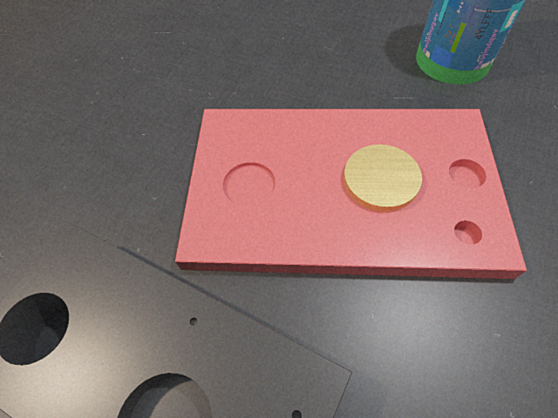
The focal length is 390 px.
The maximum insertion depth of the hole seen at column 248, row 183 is 4 mm.
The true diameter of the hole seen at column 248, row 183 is 38 mm.
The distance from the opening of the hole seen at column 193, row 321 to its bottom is 3 mm.
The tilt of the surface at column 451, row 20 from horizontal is 90 degrees.
